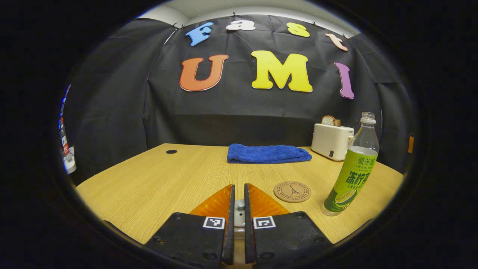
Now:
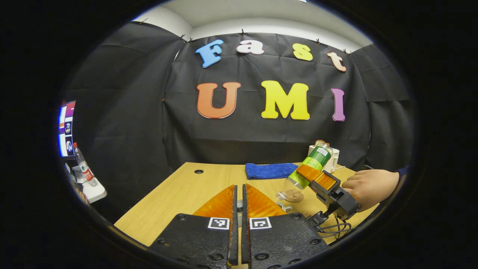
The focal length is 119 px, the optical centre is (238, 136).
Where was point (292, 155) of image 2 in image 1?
[294, 136]
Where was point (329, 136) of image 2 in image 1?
[339, 114]
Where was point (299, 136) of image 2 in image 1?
[301, 111]
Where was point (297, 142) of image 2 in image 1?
[298, 118]
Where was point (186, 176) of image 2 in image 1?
[154, 156]
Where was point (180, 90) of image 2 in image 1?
[165, 69]
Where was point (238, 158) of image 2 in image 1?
[226, 139]
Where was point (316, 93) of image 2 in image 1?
[318, 65]
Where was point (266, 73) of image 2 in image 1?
[257, 45]
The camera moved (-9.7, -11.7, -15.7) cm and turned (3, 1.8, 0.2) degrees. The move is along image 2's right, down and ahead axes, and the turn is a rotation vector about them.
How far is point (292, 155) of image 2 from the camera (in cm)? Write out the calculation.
Match in image 1: (294, 136)
Lens distortion: too large to triangulate
Depth ≈ 73.7 cm
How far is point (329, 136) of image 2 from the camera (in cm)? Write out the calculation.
Match in image 1: (339, 114)
Lens distortion: too large to triangulate
Depth ≈ 68.8 cm
